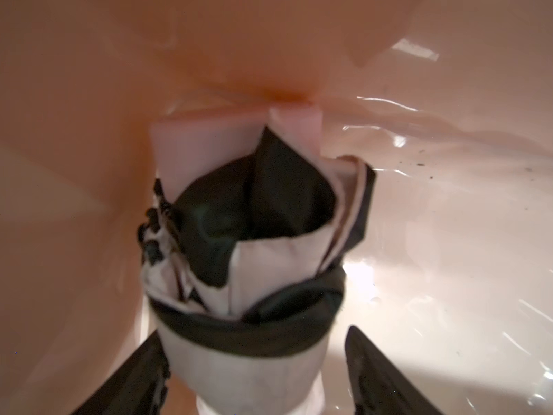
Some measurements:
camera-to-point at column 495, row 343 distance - 16 centimeters.
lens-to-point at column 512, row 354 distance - 16 centimeters.
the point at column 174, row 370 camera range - 7 centimeters.
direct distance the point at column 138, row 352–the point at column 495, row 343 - 21 centimeters.
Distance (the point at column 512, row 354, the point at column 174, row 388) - 20 centimeters.
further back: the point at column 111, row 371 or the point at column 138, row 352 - The point at column 111, row 371.
